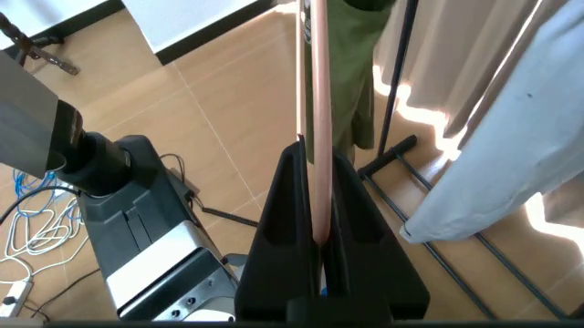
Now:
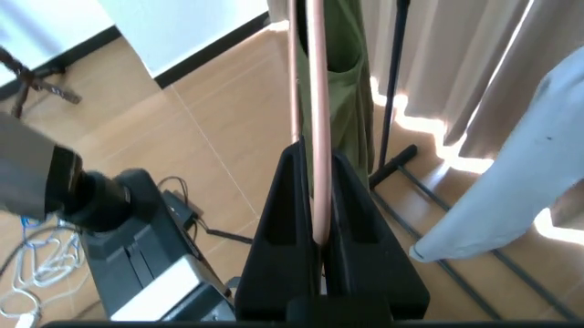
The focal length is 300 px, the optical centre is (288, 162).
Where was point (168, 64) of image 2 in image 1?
[171, 39]
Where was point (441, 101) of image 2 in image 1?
[444, 93]
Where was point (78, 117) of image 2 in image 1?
[75, 88]
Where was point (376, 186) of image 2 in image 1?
[373, 174]
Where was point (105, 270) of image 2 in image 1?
[102, 232]
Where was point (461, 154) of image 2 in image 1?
[460, 147]
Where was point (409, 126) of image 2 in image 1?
[410, 116]
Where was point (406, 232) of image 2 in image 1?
[399, 219]
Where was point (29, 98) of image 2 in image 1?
[26, 67]
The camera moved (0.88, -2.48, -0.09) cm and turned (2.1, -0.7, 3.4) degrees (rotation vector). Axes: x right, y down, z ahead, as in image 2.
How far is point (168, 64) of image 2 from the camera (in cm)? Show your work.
In image 1: (171, 39)
Lens distortion: small
With the camera's turn undone = (171, 39) rotated by (-2.1, 0.7, -3.4) degrees = (170, 59)
Disparity in y = 59 − 64 = -5 px, too small to triangulate
Depth ≈ 188.2 cm
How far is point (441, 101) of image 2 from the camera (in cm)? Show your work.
In image 1: (444, 93)
Lens distortion: small
With the camera's turn undone = (444, 93) rotated by (-2.1, 0.7, -3.4) degrees = (443, 95)
Disparity in y = 95 − 101 = -6 px, too small to triangulate
Depth ≈ 104.8 cm
